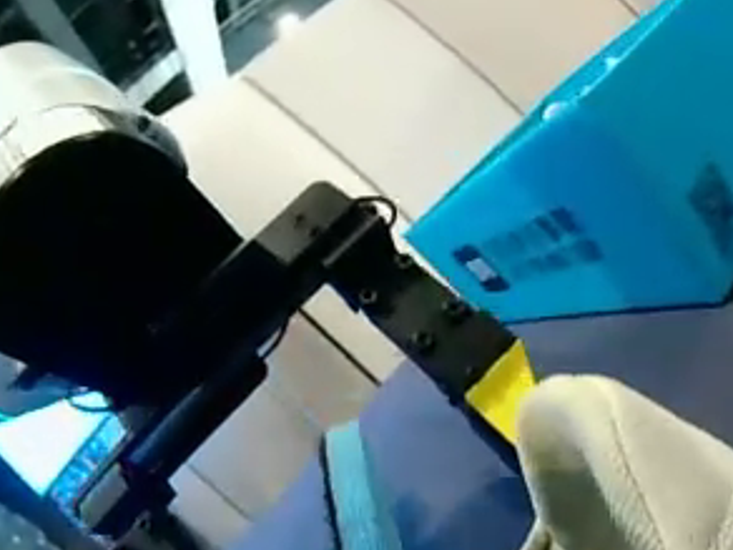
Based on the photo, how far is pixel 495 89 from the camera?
94.98 inches

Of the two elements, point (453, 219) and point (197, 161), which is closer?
point (453, 219)

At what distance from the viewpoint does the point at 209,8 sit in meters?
4.751

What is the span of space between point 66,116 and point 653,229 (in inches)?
11.25

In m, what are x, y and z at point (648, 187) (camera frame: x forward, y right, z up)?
(0.257, 0.151, 0.056)

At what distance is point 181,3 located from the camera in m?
4.642

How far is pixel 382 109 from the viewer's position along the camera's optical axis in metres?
2.293

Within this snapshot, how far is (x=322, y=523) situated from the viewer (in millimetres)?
505

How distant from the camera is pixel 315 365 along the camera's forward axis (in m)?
1.844

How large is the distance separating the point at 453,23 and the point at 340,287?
2544mm

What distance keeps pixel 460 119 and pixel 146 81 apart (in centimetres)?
422.8

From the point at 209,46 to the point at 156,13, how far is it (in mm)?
736

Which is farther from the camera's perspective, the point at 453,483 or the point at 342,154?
the point at 342,154

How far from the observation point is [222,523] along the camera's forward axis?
1939mm

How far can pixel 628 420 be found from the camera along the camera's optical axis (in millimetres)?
74

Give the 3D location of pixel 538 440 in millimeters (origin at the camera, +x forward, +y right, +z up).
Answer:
(88, 31, -28)

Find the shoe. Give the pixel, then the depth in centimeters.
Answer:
(676, 546), 6.3 centimeters

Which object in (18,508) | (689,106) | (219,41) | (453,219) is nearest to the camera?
(689,106)
